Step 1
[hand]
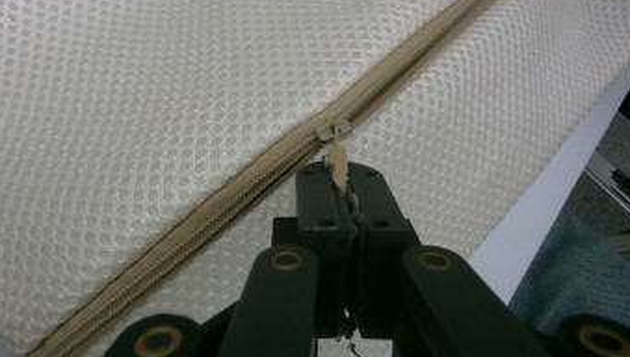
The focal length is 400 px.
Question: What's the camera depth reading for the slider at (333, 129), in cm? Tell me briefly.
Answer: Around 11.8cm.

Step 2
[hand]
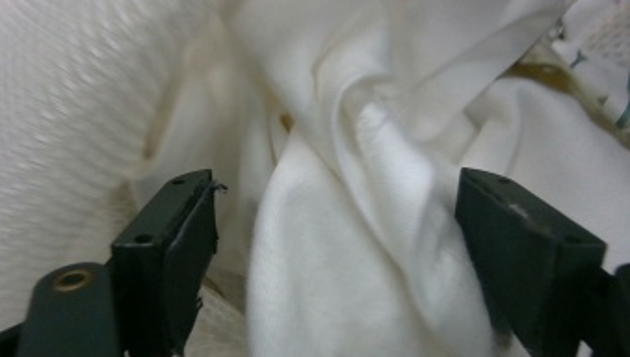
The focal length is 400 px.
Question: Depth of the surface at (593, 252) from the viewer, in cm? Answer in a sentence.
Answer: It's roughly 6.5cm from the lens.

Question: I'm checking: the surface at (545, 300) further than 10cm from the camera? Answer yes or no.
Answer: no

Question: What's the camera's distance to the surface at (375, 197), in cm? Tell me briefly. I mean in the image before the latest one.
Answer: Approximately 8.7cm.

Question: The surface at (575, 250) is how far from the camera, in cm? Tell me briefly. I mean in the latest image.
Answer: 6.5cm or so.

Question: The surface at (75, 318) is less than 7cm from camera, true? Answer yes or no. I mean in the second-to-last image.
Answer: no

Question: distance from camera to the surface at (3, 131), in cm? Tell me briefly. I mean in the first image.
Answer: Looks like 13.3cm.

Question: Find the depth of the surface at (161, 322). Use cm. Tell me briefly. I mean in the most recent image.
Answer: Approximately 6.7cm.

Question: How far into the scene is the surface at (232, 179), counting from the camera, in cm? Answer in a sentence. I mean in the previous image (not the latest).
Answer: The surface at (232, 179) sits about 11.1cm away.

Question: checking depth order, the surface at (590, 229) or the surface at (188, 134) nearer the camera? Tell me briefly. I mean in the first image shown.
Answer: Going with the surface at (188, 134).

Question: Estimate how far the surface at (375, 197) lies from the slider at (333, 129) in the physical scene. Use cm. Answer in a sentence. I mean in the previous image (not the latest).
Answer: That's roughly 3.7cm.

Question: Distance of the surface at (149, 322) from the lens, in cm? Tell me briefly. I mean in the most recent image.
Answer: Maybe 6.7cm.

